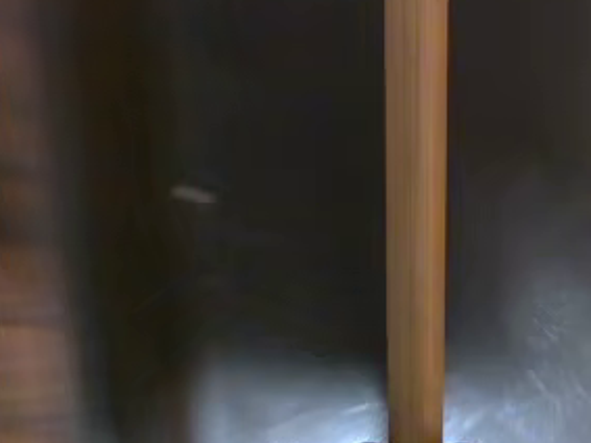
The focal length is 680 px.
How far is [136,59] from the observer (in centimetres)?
11.1

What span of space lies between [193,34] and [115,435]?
68mm

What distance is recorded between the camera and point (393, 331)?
11.2 cm

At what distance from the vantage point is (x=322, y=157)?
0.362 ft

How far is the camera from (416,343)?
0.367 feet

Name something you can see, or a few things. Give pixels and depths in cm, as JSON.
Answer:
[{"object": "chopsticks", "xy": [416, 141], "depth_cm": 10.8}]

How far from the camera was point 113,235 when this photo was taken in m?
0.12

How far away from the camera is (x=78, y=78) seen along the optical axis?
112 millimetres

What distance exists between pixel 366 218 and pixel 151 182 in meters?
0.04

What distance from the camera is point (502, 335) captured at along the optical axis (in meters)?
0.11

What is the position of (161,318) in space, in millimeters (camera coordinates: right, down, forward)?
(-22, 16, 117)

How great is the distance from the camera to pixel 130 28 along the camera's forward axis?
11.0 centimetres

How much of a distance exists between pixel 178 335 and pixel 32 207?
0.100 ft

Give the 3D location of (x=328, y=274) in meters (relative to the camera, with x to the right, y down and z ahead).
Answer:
(0.006, 0.009, 0.113)

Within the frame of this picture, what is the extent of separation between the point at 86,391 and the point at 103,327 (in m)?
0.01
